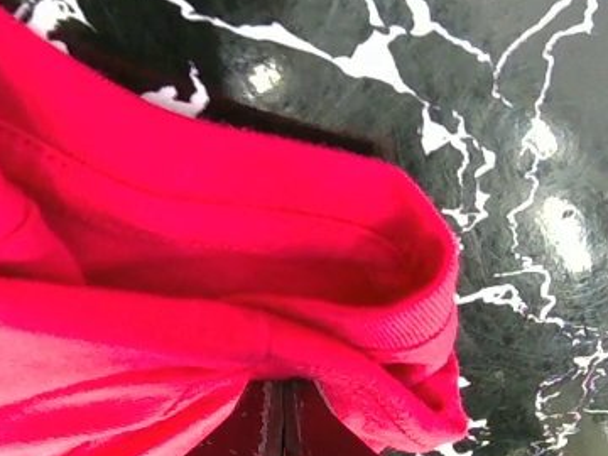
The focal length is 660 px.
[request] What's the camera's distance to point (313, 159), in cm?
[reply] 11.4 cm.
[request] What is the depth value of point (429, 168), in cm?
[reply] 12.5 cm.
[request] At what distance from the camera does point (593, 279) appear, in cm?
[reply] 16.2 cm.
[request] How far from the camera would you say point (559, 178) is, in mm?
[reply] 136 mm.
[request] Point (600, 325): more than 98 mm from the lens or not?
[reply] Yes.
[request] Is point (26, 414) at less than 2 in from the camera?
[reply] No.
